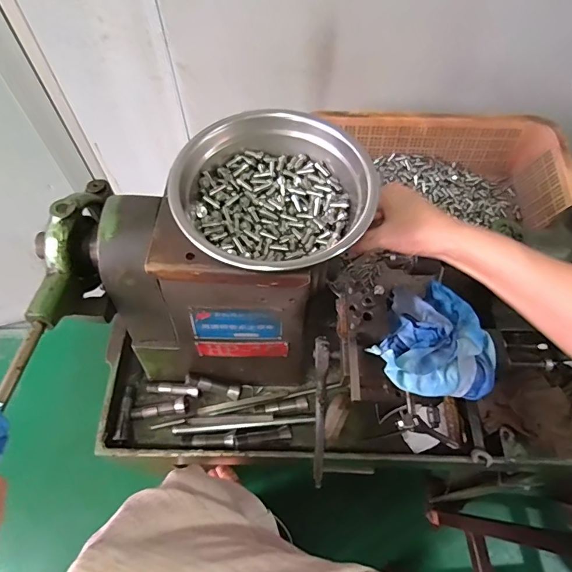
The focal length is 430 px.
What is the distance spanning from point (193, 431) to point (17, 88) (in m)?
0.663

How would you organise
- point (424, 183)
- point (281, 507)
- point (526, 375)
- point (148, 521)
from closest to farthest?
point (148, 521) < point (526, 375) < point (424, 183) < point (281, 507)

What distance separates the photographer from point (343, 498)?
1.133 meters

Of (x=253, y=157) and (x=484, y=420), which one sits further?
(x=484, y=420)

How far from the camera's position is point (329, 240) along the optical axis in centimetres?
38.0

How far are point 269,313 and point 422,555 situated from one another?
977 millimetres

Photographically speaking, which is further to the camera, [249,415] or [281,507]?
[281,507]

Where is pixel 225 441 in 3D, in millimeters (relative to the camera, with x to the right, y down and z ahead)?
(-80, 205, 569)

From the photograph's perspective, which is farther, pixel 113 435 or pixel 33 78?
pixel 33 78

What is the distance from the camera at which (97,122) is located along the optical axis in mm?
851

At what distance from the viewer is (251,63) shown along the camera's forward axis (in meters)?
0.746

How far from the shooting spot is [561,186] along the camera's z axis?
25.99 inches

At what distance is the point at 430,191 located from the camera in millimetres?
708

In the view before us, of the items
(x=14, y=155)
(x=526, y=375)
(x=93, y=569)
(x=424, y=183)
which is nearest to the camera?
(x=93, y=569)

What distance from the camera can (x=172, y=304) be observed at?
45.4 cm

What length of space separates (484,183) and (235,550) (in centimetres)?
68.6

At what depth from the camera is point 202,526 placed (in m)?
0.400

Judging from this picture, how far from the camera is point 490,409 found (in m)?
0.568

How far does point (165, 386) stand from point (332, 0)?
62.7cm

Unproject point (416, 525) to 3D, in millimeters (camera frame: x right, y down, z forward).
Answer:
(337, 618, 1117)

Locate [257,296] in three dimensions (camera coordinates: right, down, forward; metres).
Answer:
(-0.029, 0.011, 0.441)

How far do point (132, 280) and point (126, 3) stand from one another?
0.471m

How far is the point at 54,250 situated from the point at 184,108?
483mm
